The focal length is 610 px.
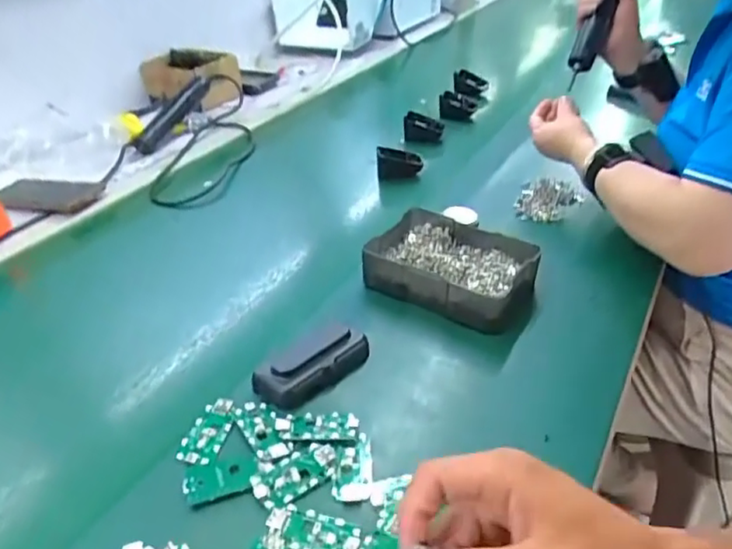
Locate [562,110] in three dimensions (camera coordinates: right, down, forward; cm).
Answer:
(25.9, -21.6, 81.1)

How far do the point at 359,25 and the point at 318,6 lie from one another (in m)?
0.157

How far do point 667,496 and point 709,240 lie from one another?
52.5cm

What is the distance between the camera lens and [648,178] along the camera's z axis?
0.665 meters

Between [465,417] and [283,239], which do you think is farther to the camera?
[283,239]

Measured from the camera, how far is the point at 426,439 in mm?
504

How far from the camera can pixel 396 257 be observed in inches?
26.56

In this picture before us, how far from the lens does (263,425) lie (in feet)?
1.616

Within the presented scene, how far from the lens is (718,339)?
715 mm

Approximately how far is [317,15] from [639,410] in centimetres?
114.2

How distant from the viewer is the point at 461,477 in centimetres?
28.4

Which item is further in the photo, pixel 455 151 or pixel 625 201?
pixel 455 151

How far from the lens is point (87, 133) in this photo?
1146 mm

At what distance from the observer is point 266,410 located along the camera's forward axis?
50.9 cm

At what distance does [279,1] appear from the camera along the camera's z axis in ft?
4.850

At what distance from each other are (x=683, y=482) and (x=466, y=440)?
0.601 m

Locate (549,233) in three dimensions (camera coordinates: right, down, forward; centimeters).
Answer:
(23.0, -5.1, 77.1)

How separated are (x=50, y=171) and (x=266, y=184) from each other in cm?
35.6

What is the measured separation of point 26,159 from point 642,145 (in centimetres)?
90.4

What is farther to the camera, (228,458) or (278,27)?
(278,27)

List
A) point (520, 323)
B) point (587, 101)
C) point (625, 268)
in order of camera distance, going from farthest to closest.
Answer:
point (587, 101)
point (625, 268)
point (520, 323)

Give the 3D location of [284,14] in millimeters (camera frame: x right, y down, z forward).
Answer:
(-201, -636, 1503)

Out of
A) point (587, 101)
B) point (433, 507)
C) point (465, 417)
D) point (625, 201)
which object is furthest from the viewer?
point (587, 101)
